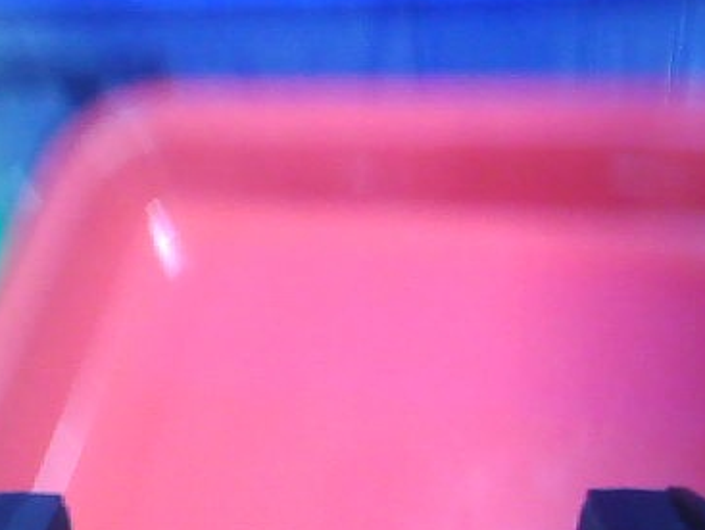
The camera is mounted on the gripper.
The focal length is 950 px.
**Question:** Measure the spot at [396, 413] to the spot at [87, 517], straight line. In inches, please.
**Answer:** Around 3.6 inches.

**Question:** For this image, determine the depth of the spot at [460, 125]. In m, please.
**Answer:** It's about 0.276 metres away.

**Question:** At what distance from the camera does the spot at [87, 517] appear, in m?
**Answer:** I'd estimate 0.261 metres.

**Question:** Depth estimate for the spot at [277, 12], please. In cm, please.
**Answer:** 37.1 centimetres, roughly.

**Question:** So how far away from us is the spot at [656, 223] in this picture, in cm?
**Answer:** It's 27.3 centimetres away.

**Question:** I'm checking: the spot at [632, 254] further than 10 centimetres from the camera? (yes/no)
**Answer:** yes

